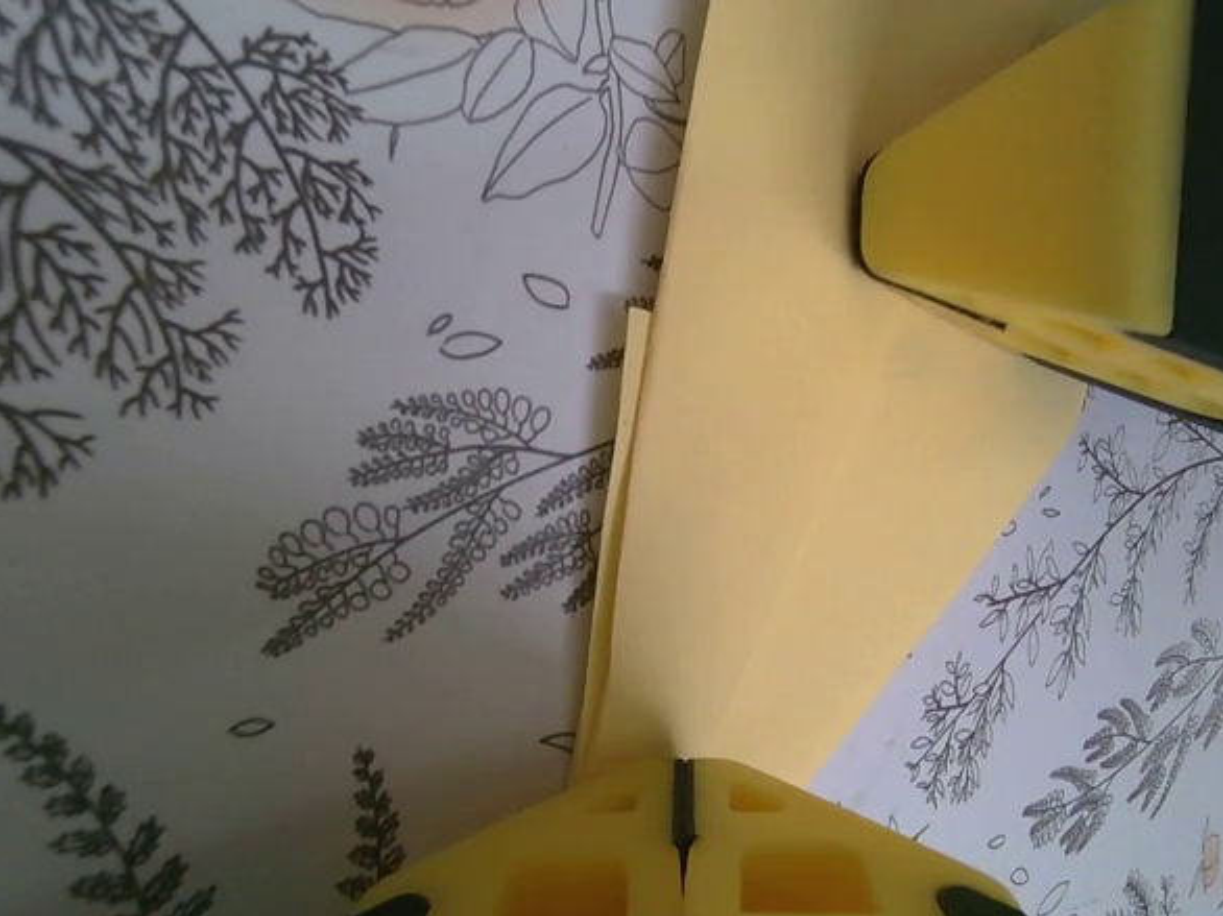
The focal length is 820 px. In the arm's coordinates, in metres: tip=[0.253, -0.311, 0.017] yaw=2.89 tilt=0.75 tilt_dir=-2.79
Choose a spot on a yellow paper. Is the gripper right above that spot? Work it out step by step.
Yellow paper: pixel (837, 453)
Where the gripper would land: (663, 789)
Error right in the picture ≈ 0.029 m
Error up in the picture ≈ 0.039 m
Picture right, in the arm's axes = (cos(yaw), sin(yaw)) = (cos(2.89), sin(2.89)) = (-0.969, 0.249)
Picture up, in the arm's axes = (-sin(yaw), cos(yaw)) = (-0.249, -0.969)
Move = error right × picture right + error up × picture up = 0.029 × (-0.969, 0.249) + 0.039 × (-0.249, -0.969) = (-0.038, -0.031) m
Goal = tip + move = (0.253, -0.311) + (-0.038, -0.031) = (0.215, -0.342) m
Distance to move = √((-0.038)² + (-0.031)²) = 0.049 m
Lined up (within 0.02 m)? 0.049 ≥ 0.02, so no
